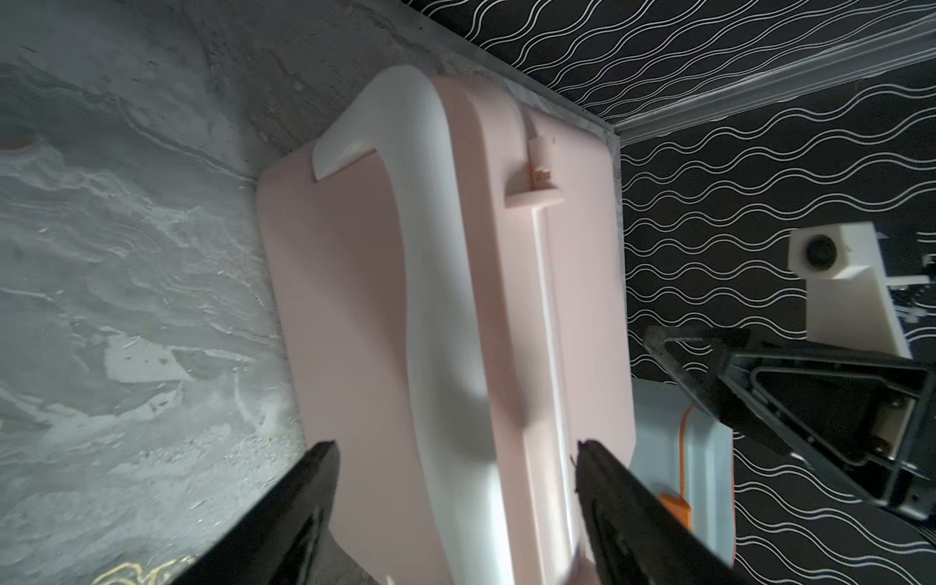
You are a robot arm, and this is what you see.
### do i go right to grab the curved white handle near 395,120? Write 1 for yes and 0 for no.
0

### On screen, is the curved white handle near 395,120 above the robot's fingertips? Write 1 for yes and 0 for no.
1

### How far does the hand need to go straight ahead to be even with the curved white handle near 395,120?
about 4 cm

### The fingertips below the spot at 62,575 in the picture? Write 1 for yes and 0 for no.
0

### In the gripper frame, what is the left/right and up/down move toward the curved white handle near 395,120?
2 cm left, then 8 cm up

